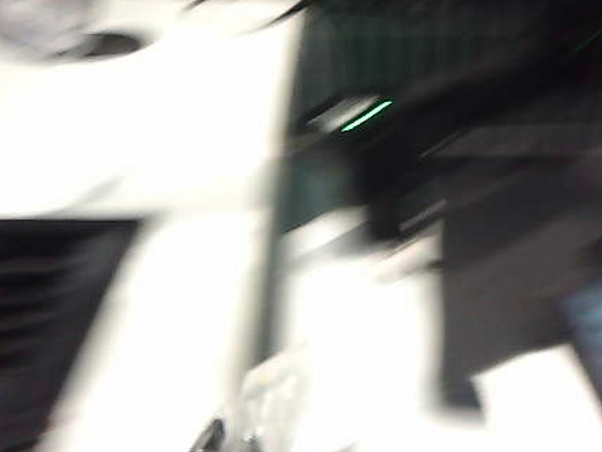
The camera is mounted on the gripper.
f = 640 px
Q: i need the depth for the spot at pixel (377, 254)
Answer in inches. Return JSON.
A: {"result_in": 21.9}
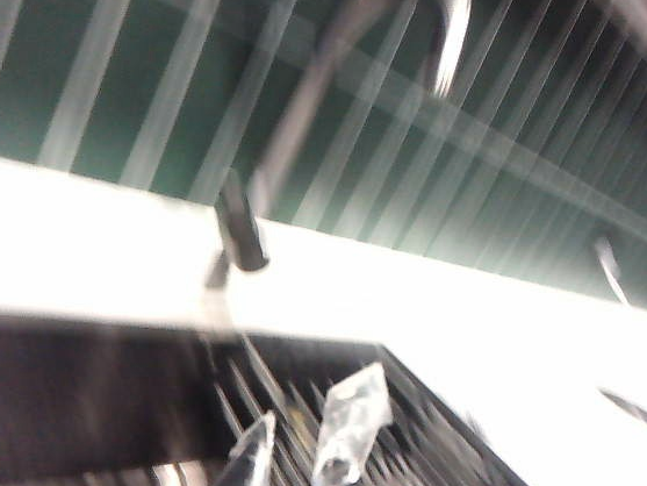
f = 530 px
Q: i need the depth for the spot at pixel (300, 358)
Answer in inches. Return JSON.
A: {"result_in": 22.3}
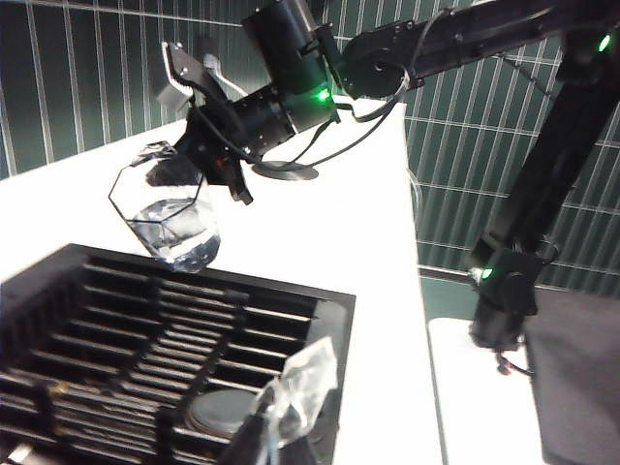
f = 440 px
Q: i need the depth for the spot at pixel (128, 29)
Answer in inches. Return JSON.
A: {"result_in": 33.7}
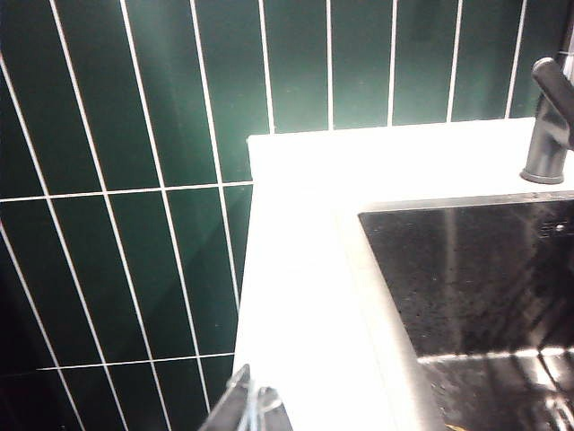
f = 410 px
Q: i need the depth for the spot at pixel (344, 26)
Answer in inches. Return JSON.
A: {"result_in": 18.9}
